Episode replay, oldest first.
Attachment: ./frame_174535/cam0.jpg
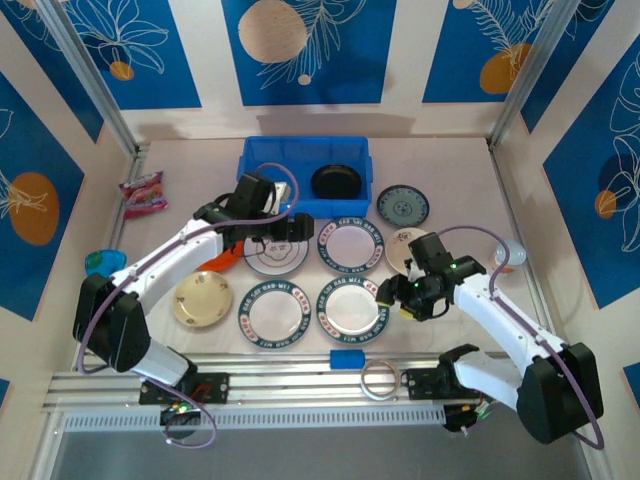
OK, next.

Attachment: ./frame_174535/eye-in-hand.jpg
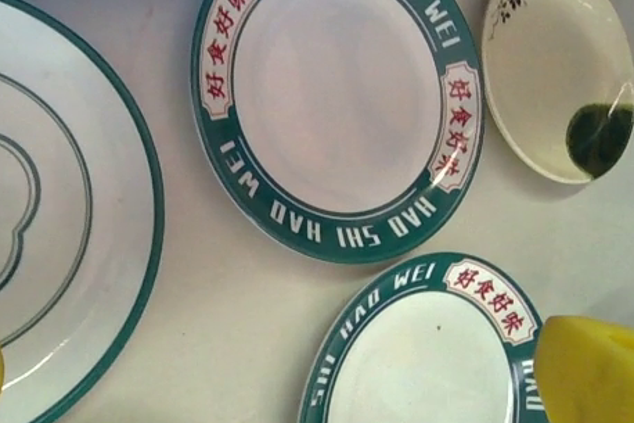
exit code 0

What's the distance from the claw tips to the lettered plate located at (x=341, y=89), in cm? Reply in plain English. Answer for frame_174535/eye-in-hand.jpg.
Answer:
The lettered plate located at (x=341, y=89) lies roughly 21.5 centimeters from the fingertips.
